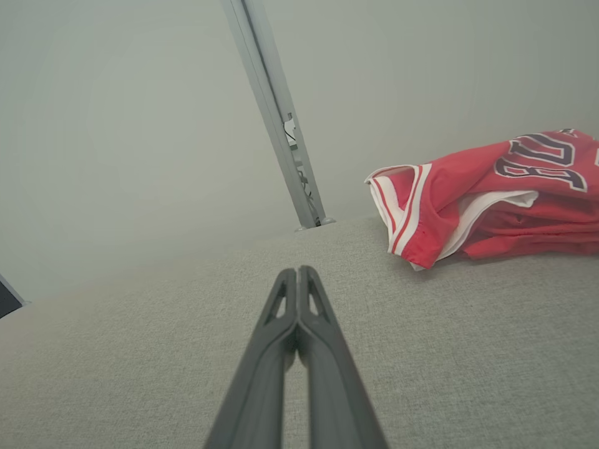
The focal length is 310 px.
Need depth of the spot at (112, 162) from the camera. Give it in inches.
The spot at (112, 162) sits about 28 in away.
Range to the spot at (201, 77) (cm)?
Depth: 63 cm.
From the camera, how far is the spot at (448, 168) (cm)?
Its depth is about 27 cm.
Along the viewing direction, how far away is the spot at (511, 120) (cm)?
Depth: 65 cm.
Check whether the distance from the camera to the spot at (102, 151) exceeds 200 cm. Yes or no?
no
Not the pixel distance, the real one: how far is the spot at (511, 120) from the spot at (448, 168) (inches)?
Somewhere around 20 in.
